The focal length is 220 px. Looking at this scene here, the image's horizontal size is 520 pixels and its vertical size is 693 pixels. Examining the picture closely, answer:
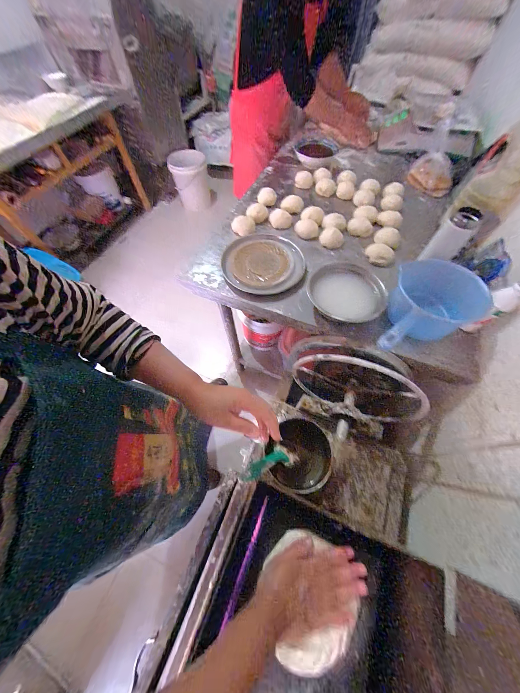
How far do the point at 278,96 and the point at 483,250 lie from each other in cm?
102.8

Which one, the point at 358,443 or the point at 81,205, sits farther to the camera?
the point at 81,205

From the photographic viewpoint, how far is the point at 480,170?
64.7cm

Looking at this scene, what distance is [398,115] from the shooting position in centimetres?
109.2

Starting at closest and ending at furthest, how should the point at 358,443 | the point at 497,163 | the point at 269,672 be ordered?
the point at 269,672 → the point at 358,443 → the point at 497,163

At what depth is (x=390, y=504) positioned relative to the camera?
19.37 inches

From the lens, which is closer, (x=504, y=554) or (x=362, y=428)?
(x=504, y=554)

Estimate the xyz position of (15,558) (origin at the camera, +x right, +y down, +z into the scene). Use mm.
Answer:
(-169, 146, 155)

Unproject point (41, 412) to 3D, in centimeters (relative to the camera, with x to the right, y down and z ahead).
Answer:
(-18.3, 5.5, 18.8)

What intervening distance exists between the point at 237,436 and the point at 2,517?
980 millimetres

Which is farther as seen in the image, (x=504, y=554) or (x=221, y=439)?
(x=221, y=439)

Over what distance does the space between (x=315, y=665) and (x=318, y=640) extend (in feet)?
0.085

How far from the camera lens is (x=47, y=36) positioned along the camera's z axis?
1243 mm

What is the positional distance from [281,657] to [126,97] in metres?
2.355

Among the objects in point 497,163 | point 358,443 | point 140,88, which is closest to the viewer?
point 358,443

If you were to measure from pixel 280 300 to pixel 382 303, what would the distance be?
253mm

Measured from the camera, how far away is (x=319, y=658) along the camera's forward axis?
30.2 centimetres

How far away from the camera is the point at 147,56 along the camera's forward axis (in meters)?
1.422

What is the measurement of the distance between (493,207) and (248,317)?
84.8 centimetres

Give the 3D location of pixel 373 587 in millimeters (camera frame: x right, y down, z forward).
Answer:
(164, 351, 327)

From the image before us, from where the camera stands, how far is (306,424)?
540mm

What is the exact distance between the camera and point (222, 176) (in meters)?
2.177

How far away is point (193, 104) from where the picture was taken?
160.2cm
